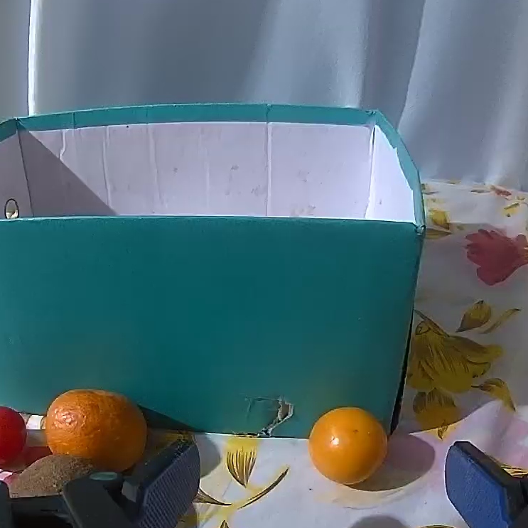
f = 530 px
Would someone who claims the teal box at <136, 306> lies left of the image centre be mistaken?
No.
If the photo were rotated 180 degrees, which side of the small orange fruit at <347, 445> would the mandarin at <95, 430> be on, left or right?
Right.
For an observer opposite the camera and looking at it, does the mandarin at <95, 430> appear to the right of the small orange fruit at <347, 445>?
Yes.
